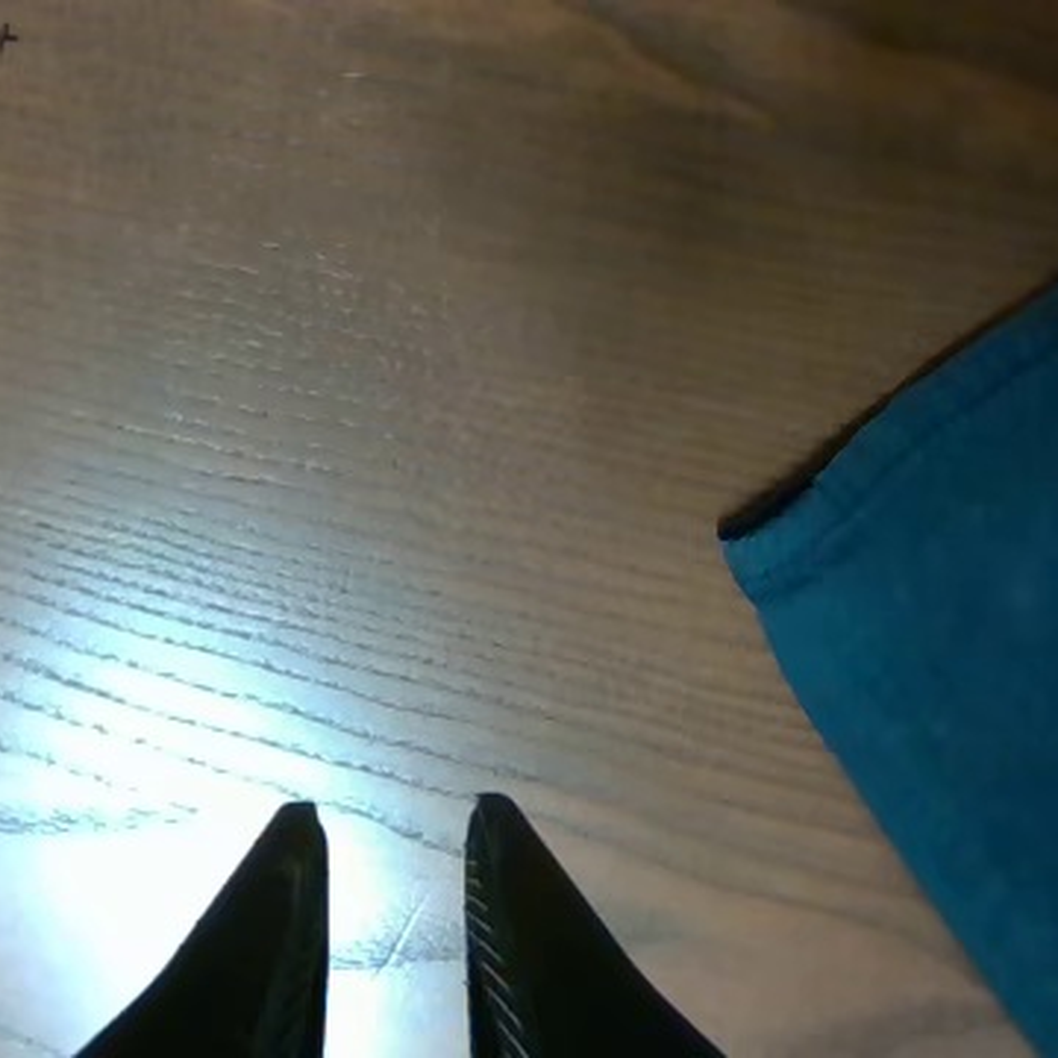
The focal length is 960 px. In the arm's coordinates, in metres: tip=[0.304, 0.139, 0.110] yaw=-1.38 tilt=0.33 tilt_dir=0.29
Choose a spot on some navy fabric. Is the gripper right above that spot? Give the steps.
Navy fabric: at (1041, 574)
Where the gripper would land: (410, 628)
Gap right in the picture ≈ 0.135 m
Gap up in the picture ≈ 0.015 m
Picture right, in the arm's axes = (cos(yaw), sin(yaw)) = (cos(-1.38), sin(-1.38)) = (0.190, -0.982)
Picture up, in the arm's axes = (-sin(yaw), cos(yaw)) = (0.982, 0.190)
Move = gap right × picture right + gap up × picture up = 0.135 × (0.190, -0.982) + 0.015 × (0.982, 0.190) = (0.040, -0.130) m
Target = tip + move = (0.304, 0.139) + (0.040, -0.130) = (0.344, 0.009) m
Length of the move = √(0.040² + (-0.130)²) = 0.136 m
Lined up (within 0.02 m)? 0.136 ≥ 0.02, so no
